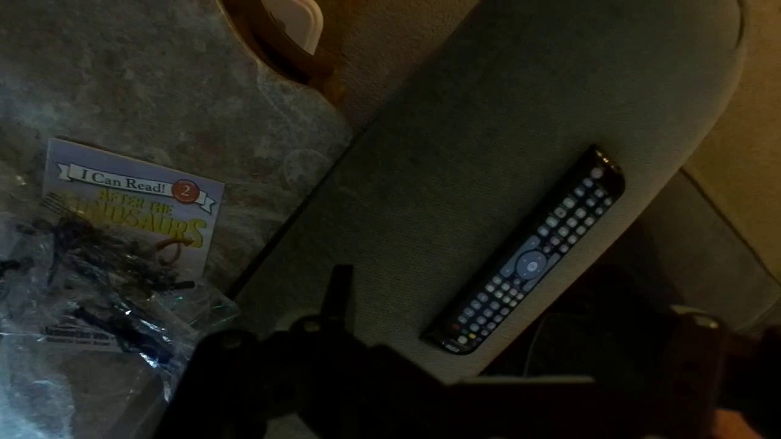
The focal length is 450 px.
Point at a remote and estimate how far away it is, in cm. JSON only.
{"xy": [526, 260], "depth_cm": 35.9}
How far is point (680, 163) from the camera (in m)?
0.390
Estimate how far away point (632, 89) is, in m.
0.345
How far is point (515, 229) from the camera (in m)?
0.372
